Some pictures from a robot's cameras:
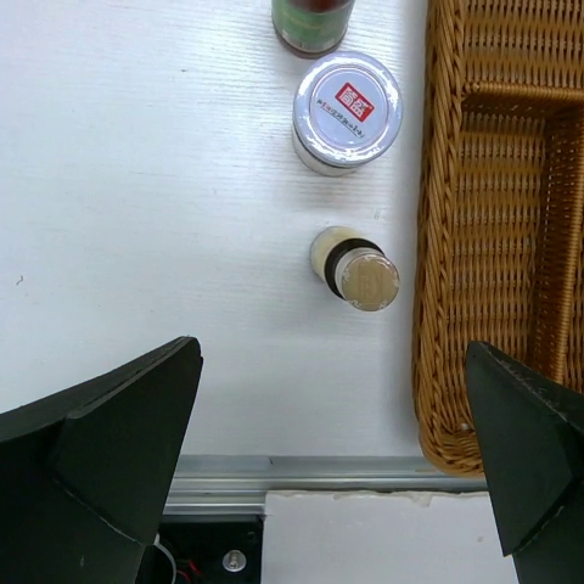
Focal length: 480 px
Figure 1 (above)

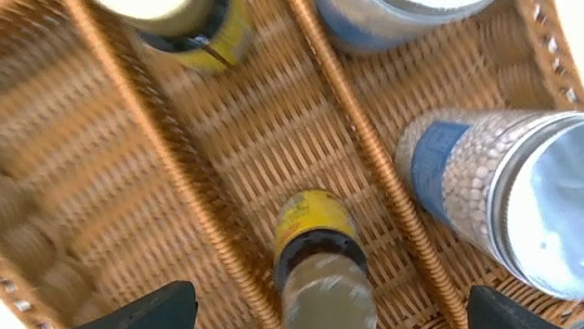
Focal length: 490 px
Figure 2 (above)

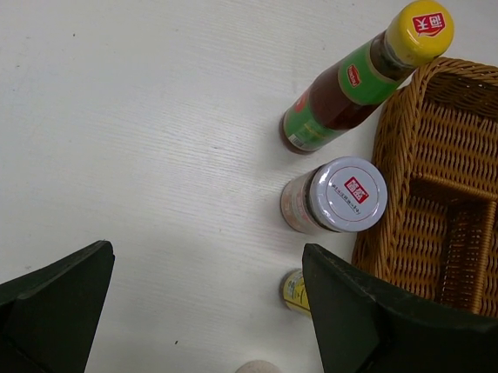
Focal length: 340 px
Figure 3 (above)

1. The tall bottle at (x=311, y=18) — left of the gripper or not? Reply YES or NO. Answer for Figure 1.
YES
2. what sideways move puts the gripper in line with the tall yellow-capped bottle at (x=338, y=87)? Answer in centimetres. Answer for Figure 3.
Approximately 9.2 centimetres right.
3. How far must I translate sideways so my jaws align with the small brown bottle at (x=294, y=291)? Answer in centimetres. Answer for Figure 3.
Maybe 7.5 centimetres right.
